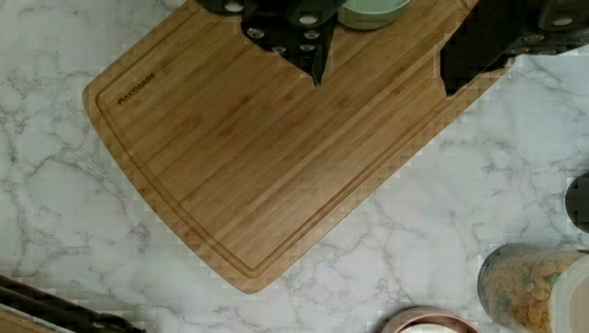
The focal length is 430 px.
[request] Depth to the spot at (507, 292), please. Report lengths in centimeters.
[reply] Around 40.3 cm.
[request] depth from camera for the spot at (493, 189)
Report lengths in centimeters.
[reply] Around 47.9 cm.
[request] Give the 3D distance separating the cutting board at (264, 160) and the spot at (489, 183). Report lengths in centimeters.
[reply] I get 25.2 cm.
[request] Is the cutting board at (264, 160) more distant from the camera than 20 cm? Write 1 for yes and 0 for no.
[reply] 1
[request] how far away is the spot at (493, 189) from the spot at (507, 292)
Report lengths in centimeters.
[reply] Approximately 12.1 cm.
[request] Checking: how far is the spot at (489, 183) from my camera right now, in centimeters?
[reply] Around 48.0 cm.
